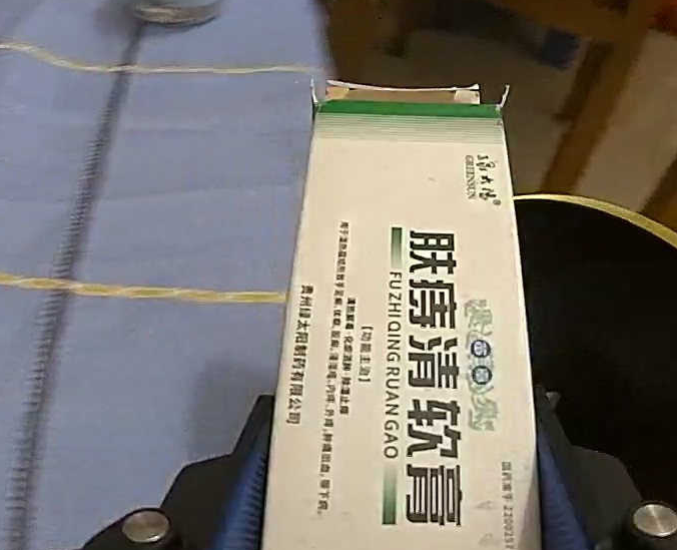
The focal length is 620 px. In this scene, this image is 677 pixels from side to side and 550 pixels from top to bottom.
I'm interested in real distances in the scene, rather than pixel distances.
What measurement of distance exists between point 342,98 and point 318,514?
100 mm

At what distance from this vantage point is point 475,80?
1.245m

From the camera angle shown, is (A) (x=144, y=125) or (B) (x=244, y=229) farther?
(A) (x=144, y=125)

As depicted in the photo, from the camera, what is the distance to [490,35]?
55.36 inches

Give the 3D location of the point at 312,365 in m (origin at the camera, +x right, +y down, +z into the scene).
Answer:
(-0.005, 0.017, 0.114)

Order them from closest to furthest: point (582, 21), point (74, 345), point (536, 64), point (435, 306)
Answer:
1. point (435, 306)
2. point (74, 345)
3. point (582, 21)
4. point (536, 64)

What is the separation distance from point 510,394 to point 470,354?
0.035 ft

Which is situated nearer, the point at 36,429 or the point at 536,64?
the point at 36,429

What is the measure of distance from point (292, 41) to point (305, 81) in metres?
0.045

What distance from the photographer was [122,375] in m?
0.191

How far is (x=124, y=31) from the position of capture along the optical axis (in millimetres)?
328

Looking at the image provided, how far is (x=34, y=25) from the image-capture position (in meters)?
0.317

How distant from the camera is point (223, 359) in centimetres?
20.3

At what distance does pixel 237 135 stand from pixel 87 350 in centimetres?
13.1

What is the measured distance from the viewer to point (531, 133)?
1.152m

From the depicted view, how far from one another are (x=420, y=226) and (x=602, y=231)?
260 mm

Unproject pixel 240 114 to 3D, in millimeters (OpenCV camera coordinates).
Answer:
(-49, -78, 292)

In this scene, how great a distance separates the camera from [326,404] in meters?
0.109

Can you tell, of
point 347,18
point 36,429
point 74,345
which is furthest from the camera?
point 347,18

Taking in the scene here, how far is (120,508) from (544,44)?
1463 millimetres

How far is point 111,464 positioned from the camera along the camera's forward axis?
171 mm

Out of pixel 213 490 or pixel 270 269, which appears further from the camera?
pixel 270 269

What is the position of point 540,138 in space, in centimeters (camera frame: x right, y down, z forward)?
(39.5, -26.8, 114.7)
